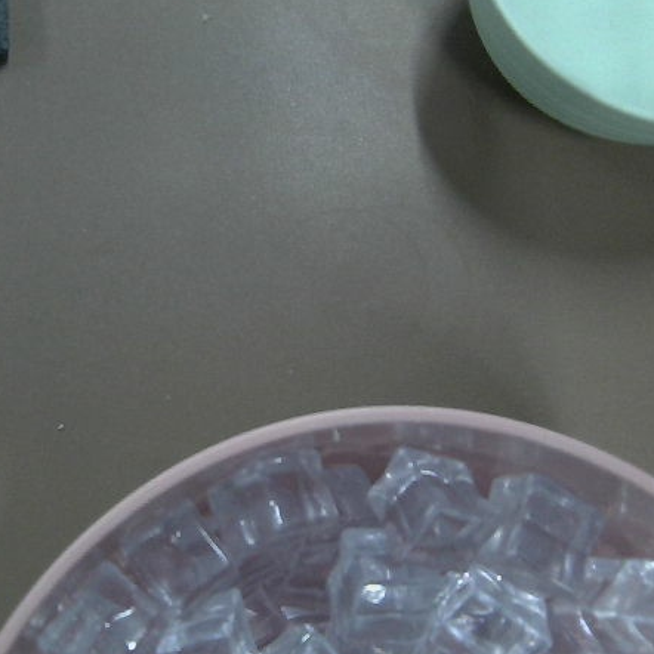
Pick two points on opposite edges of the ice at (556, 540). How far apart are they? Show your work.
Actual size ≈ 2.2 cm
Edge pixels: (501, 520), (588, 552)
Apparent size = √((588 - 501)² + (552 - 520)²) = 93 px
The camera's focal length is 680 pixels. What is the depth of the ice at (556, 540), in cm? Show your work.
Distance from the camera = focal length × actual size / apparent size = 680 × 2.2 / 93 = 16.1 cm
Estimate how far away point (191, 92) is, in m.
0.264
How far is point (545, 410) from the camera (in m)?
0.242
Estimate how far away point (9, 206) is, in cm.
25.9
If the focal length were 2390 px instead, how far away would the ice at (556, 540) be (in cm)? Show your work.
Distance from the camera = focal length × actual size / apparent size = 2390 × 2.2 / 93 = 56.5 cm
